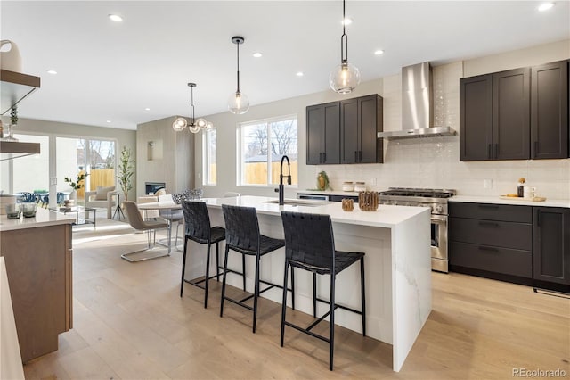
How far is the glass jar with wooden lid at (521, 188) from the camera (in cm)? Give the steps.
Edge pixels: (522, 177), (519, 197)
Actual size ~ 24.6 cm
Size in pixels = sqrt((522 - 519)**2 + (197 - 177)**2) = 20 px
Focal length ~ 300 px
Depth = focal length * actual size / size in pixels = 300 * 24.6 / 20 = 369.0 cm
